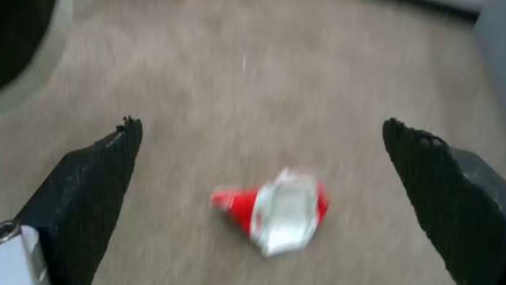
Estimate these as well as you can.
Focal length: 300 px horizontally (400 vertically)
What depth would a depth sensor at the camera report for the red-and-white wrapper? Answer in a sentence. I'd estimate 38.4cm.
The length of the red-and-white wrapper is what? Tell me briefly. 12.7cm.
